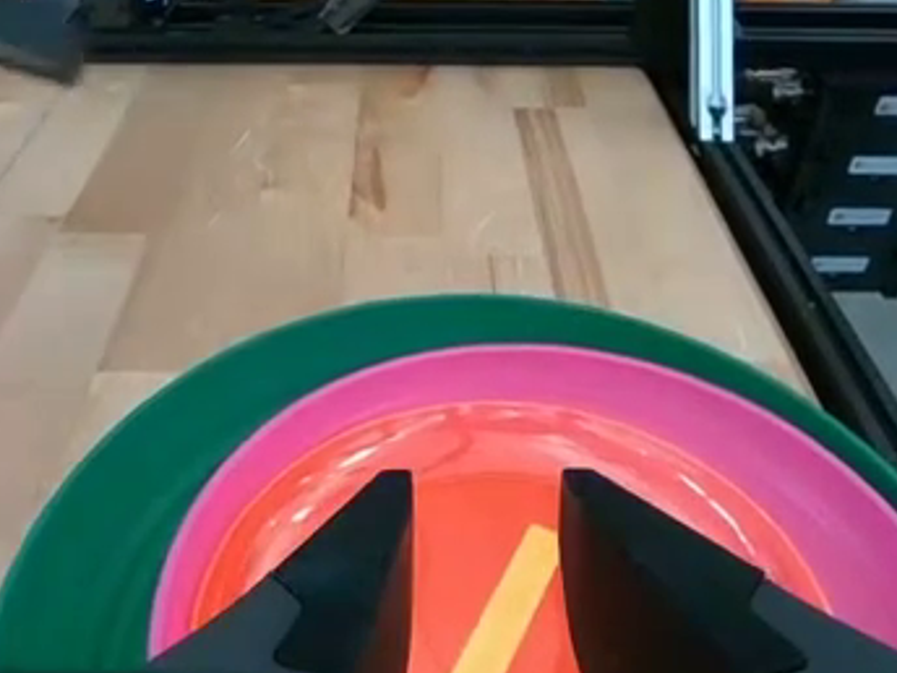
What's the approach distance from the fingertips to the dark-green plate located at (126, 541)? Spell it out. one hundred eight millimetres
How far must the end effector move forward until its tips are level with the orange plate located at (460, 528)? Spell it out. one hundred twenty-one millimetres
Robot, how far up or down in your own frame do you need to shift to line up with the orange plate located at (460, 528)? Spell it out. down: seventy-eight millimetres
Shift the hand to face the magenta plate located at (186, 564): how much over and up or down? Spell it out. left: sixty-six millimetres and down: sixty-nine millimetres
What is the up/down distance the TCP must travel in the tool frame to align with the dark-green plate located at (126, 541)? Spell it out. down: seventy-four millimetres
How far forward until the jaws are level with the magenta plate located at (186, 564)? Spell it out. eighty-nine millimetres
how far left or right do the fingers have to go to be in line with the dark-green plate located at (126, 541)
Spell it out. left: eighty-eight millimetres
